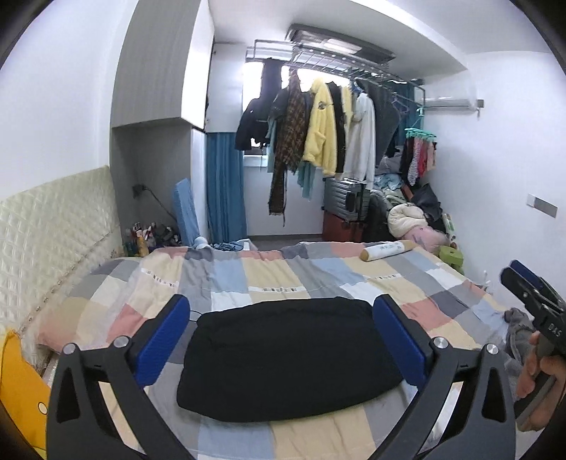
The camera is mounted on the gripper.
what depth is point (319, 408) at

about 0.33 meters

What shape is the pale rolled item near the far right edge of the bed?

A cylinder

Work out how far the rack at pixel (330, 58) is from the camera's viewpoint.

about 1.34 meters

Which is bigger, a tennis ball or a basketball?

A basketball

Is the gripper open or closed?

Wide open

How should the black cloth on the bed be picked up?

Pinch a fold of the fabric and lift slowly so it doesn't drag the bedspread along.

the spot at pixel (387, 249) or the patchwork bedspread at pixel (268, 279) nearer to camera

the patchwork bedspread

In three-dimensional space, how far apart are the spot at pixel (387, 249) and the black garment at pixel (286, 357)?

about 0.92 meters

